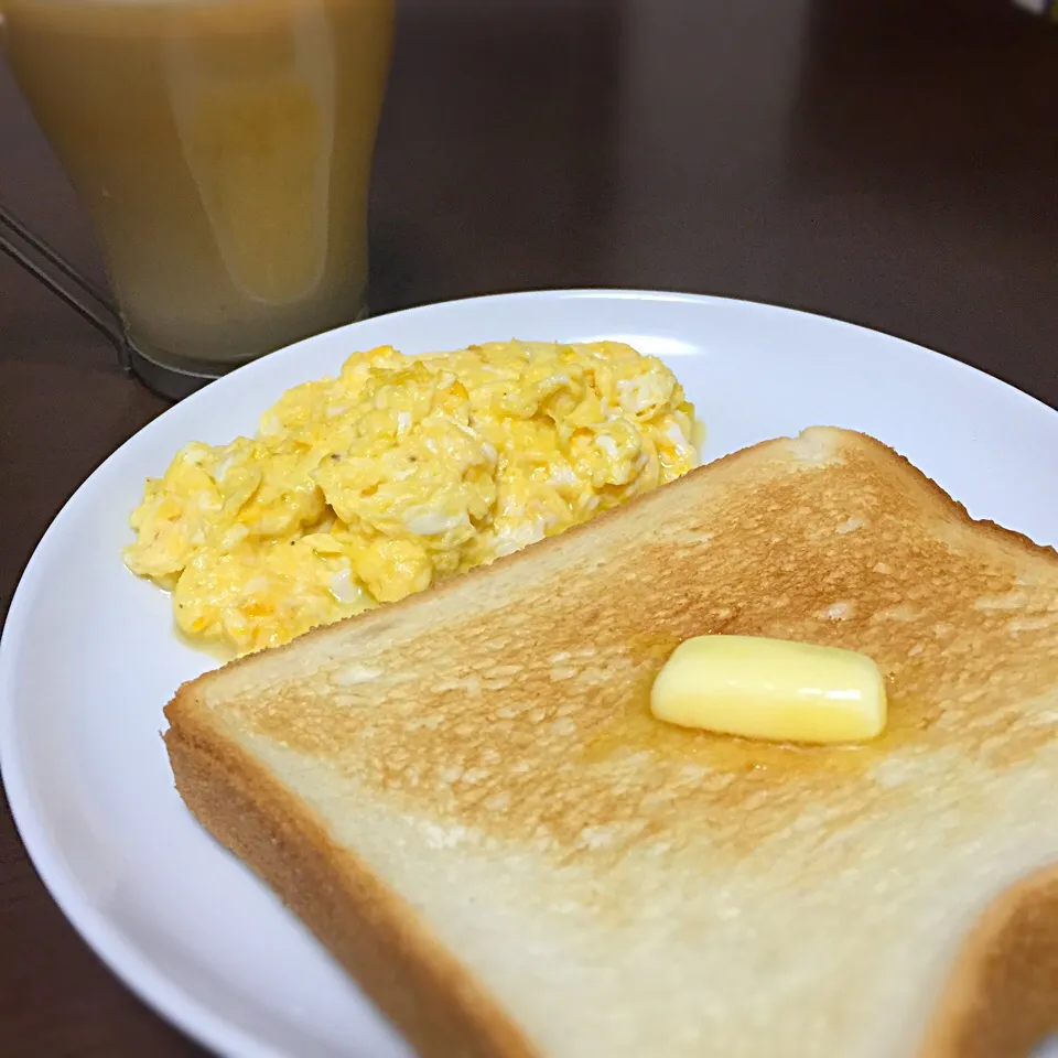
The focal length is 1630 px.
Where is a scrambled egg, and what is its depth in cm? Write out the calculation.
Pixel: (402, 483)
Opposite edges: (133, 571), (680, 390)
Apparent size = sqrt((680 - 133)^2 + (571 - 390)^2) = 576 px
Actual size: about 10.6 cm
Depth = focal length * actual size / apparent size = 1630 * 10.6 / 576 = 30.0 cm
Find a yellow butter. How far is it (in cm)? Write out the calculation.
Pixel: (772, 691)
Opposite edges: (655, 680), (884, 700)
Apparent size = sqrt((884 - 655)^2 + (700 - 680)^2) = 230 px
Actual size: about 3.5 cm
Depth = focal length * actual size / apparent size = 1630 * 3.5 / 230 = 24.8 cm
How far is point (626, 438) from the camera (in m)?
0.310
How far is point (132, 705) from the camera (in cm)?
27.7
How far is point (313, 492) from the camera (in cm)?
29.9
